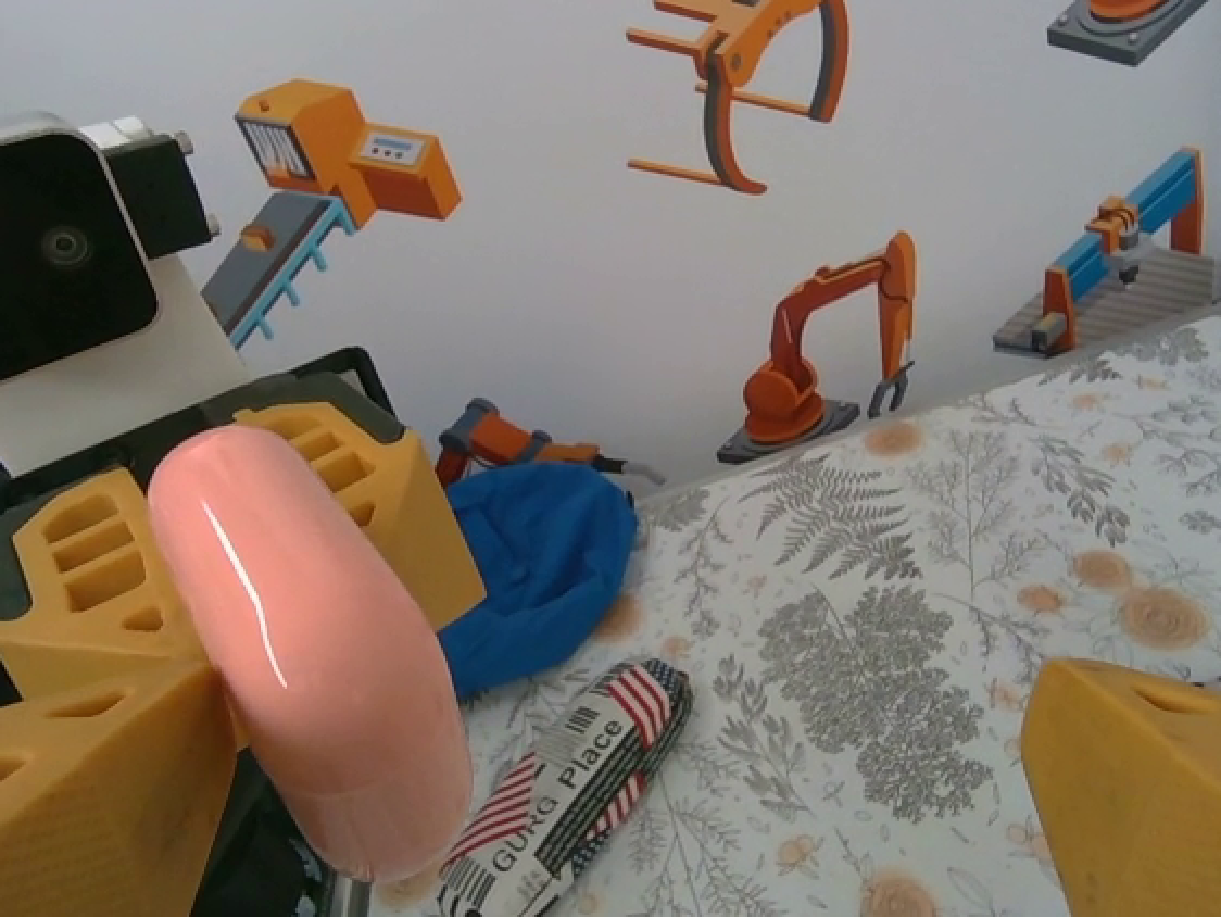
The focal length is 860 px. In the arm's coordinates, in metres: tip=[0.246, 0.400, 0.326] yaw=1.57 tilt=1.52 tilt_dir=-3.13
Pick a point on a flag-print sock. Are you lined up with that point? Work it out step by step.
Flag-print sock: pixel (578, 765)
Spot straight below the gripper: below the image
Offset right in the image ≈ -0.103 m
Offset up in the image ≈ 0.214 m
Image right, in the arm's axes = (cos(yaw), sin(yaw)) = (cos(1.57), sin(1.57)) = (0.001, 1.000)
Image up, in the arm's axes = (-sin(yaw), cos(yaw)) = (-1.000, 0.001)
Move = offset right * image right + offset up * image up = -0.103 * (0.001, 1.000) + 0.214 * (-1.000, 0.001) = (-0.214, -0.103) m
Goal = tip + move = (0.246, 0.400) + (-0.214, -0.103) = (0.032, 0.297) m
Length of the move = sqrt((-0.214)^2 + (-0.103)^2) = 0.237 m
Lined up (within 0.02 m)? 0.237 >= 0.02, so no
